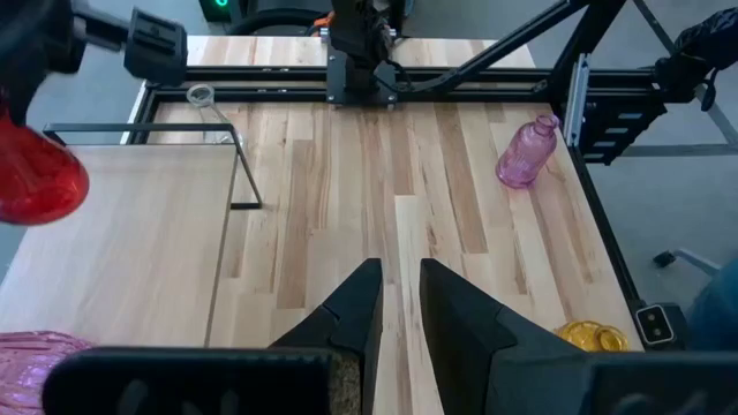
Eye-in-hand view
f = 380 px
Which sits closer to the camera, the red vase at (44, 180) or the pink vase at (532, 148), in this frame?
The red vase
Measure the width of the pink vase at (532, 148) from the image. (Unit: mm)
60 millimeters
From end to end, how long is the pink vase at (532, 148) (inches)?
5.1 inches
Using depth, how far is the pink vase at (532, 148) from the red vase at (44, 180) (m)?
0.554 meters
